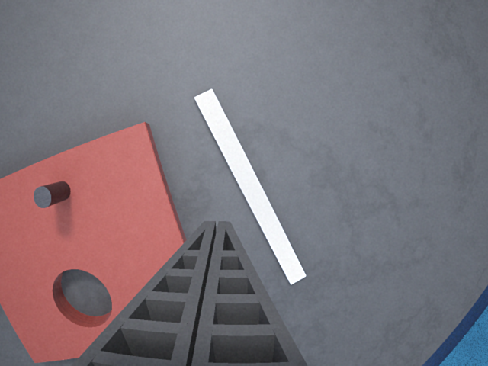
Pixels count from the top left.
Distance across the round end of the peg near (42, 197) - 1.2 cm
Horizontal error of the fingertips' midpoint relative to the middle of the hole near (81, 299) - 10.9 cm
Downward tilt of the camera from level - 80°
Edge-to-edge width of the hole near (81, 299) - 4.4 cm
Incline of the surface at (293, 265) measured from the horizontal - 0°
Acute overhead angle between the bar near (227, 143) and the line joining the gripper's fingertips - 63°
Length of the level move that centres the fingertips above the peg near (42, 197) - 9.2 cm
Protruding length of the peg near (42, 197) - 2.6 cm
